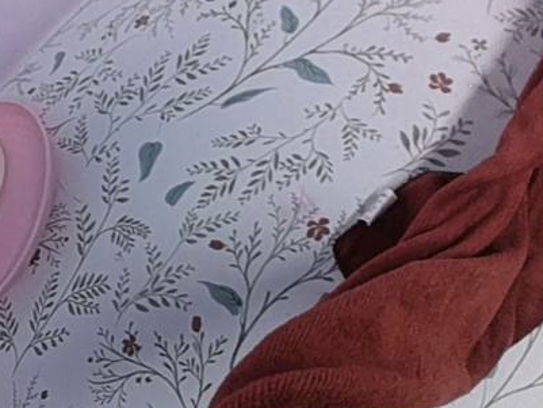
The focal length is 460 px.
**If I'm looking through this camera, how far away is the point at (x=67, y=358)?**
28.1 cm.

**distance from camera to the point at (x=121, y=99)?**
34.9 cm.

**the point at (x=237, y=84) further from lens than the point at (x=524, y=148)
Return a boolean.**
True

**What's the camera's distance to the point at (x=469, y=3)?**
30.3 cm.

